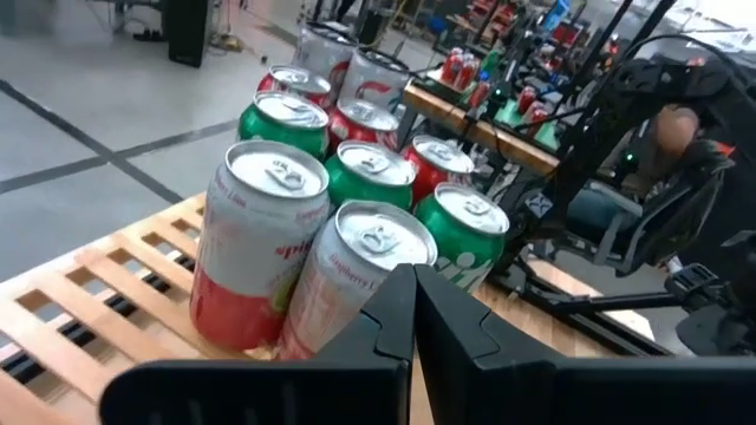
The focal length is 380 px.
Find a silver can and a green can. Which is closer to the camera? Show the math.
Silver can: at (376, 78), depth ≈ 34.9 cm
Green can: at (466, 222), depth ≈ 23.2 cm
Comparison: 23.2 < 34.9
Answer: green can
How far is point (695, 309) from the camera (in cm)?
51.5
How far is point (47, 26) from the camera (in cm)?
268.9
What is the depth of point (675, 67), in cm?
47.7
